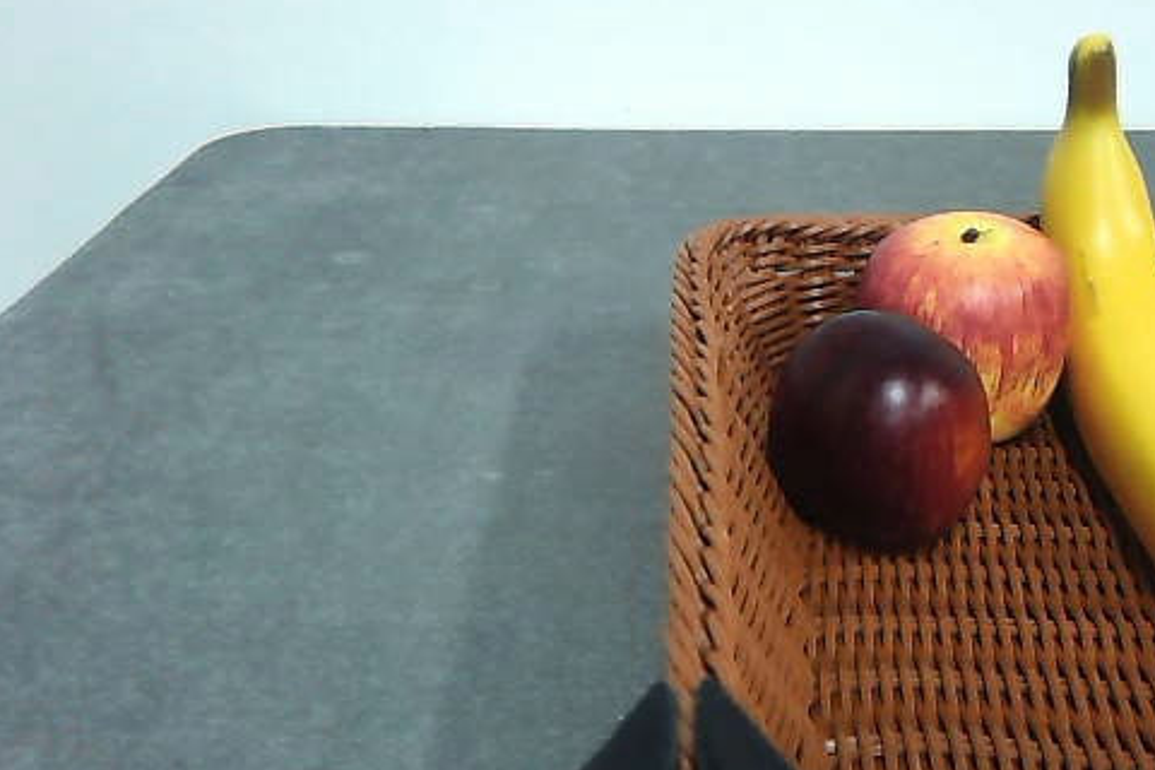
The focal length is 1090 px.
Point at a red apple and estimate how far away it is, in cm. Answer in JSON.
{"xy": [970, 270], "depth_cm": 33.2}
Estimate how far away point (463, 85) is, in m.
0.679
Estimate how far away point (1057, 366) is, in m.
0.346
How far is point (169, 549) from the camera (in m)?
0.332
